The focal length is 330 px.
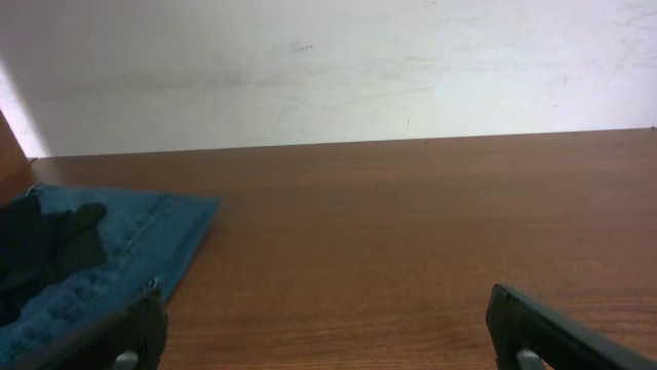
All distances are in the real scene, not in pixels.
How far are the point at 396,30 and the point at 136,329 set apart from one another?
0.555 m

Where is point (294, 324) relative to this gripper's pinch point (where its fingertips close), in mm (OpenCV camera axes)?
(-30, 86, 193)

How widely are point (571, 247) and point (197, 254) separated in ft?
1.337

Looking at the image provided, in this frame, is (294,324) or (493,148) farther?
(493,148)

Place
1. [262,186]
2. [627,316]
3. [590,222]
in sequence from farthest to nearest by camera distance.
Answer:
[262,186], [590,222], [627,316]

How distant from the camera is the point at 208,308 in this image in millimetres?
306

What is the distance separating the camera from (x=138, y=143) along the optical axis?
616 millimetres

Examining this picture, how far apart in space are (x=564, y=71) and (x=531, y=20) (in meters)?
0.113

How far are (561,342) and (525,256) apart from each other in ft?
1.066

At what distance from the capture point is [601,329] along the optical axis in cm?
27.0

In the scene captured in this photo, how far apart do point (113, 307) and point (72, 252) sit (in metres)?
0.070

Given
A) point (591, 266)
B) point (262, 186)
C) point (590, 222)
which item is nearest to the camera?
point (591, 266)

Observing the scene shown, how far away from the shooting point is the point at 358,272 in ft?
1.105

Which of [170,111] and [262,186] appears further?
[170,111]

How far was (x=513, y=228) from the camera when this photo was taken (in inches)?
15.18

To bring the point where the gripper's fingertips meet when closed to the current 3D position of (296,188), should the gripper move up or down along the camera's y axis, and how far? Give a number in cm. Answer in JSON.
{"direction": "up", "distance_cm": 3.0}

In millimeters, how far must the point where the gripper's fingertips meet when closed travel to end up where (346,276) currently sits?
245

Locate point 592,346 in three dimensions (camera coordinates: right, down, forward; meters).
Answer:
(0.048, 0.030, 0.060)

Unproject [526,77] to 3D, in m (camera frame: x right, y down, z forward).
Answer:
(0.340, -0.187, 0.571)

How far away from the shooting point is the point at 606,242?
359mm

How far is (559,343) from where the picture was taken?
67mm

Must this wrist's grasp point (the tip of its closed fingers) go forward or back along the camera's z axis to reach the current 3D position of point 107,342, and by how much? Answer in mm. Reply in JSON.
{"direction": "back", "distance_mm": 25}

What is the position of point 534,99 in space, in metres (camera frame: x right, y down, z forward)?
(0.366, -0.154, 0.590)

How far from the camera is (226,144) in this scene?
62.2 cm

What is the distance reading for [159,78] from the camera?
22.04 inches

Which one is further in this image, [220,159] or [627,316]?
[220,159]

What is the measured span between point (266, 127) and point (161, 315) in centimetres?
53.8
